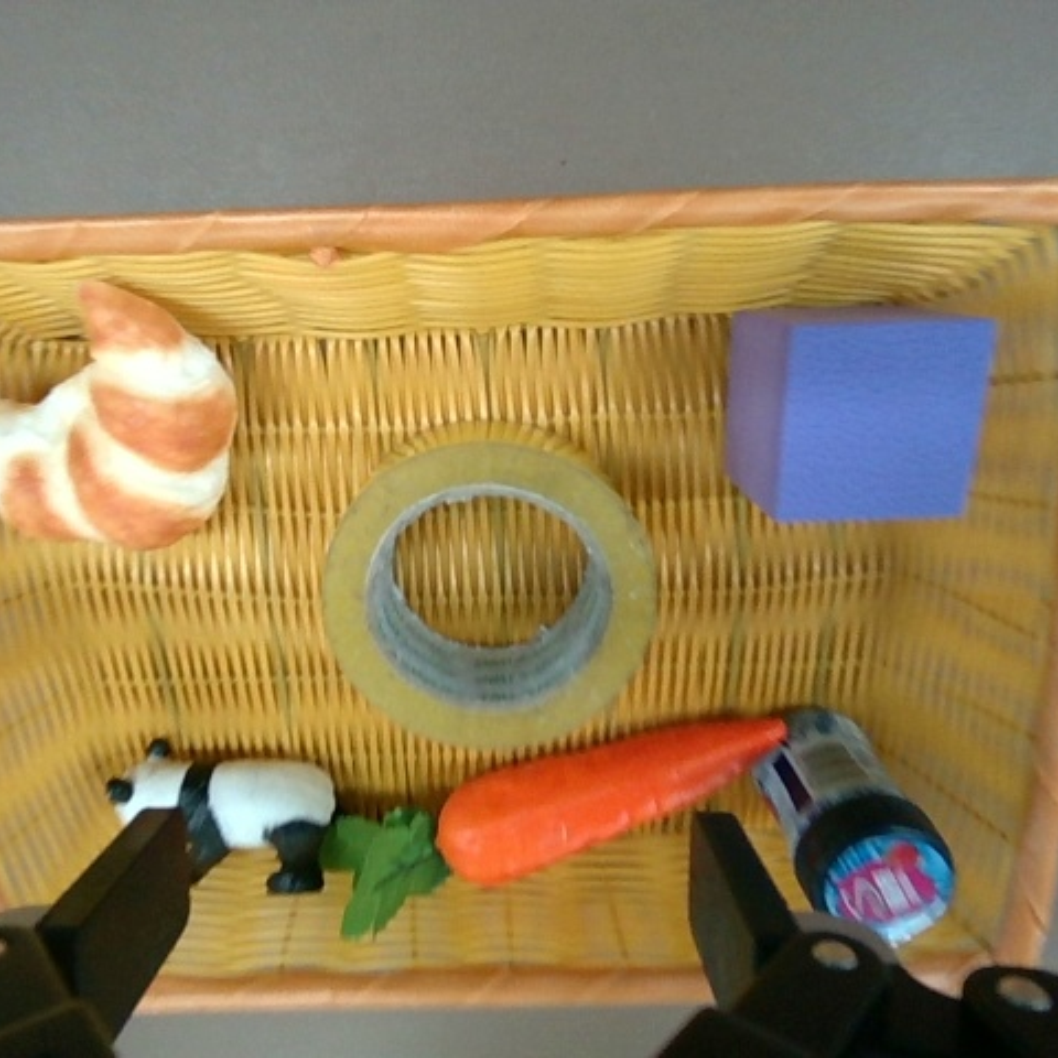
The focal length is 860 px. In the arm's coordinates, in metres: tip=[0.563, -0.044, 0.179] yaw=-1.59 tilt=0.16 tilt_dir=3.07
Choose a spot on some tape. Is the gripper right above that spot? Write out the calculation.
Tape: at (457, 693)
Spot straight below the gripper: (469, 582)
Offset right in the image ≈ -0.004 m
Offset up in the image ≈ -0.028 m
Image right, in the arm's axes = (cos(yaw), sin(yaw)) = (cos(-1.59), sin(-1.59)) = (-0.019, -1.000)
Image up, in the arm's axes = (-sin(yaw), cos(yaw)) = (1.000, -0.019)
Move = offset right × image right + offset up × image up = -0.004 × (-0.019, -1.000) + (-0.028) × (1.000, -0.019) = (-0.028, 0.005) m
Target = tip + move = (0.563, -0.044) + (-0.028, 0.005) = (0.535, -0.039) m
Distance to move = √((-0.028)² + 0.005²) = 0.028 m
Lined up (within 0.02 m)? 0.028 ≥ 0.02, so no
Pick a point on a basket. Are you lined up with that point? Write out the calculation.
Basket: at (569, 318)
Spot straight below the gripper: (469, 582)
Offset right in the image ≈ 0.038 m
Offset up in the image ≈ 0.101 m
Image right, in the arm's axes = (cos(yaw), sin(yaw)) = (cos(-1.59), sin(-1.59)) = (-0.019, -1.000)
Image up, in the arm's axes = (-sin(yaw), cos(yaw)) = (1.000, -0.019)
Move = offset right × image right + offset up × image up = 0.038 × (-0.019, -1.000) + 0.101 × (1.000, -0.019) = (0.100, -0.040) m
Target = tip + move = (0.563, -0.044) + (0.100, -0.040) = (0.663, -0.084) m
Distance to move = √(0.100² + (-0.040)²) = 0.108 m
Lined up (within 0.02 m)? 0.108 ≥ 0.02, so no
